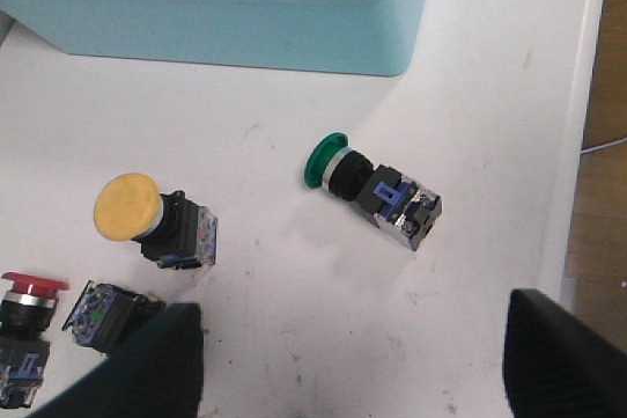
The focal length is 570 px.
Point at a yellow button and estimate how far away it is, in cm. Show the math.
Location: (127, 205)
Endpoints: (95, 206), (160, 206)
Apparent span = 160 - 95 = 65 px
Actual span ~ 3.6 cm
Distance = focal length * actual span / apparent span = 570 * 3.6 / 65 = 31.6 cm
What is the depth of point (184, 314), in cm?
10.0
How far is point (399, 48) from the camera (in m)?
0.353
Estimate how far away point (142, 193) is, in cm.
30.3
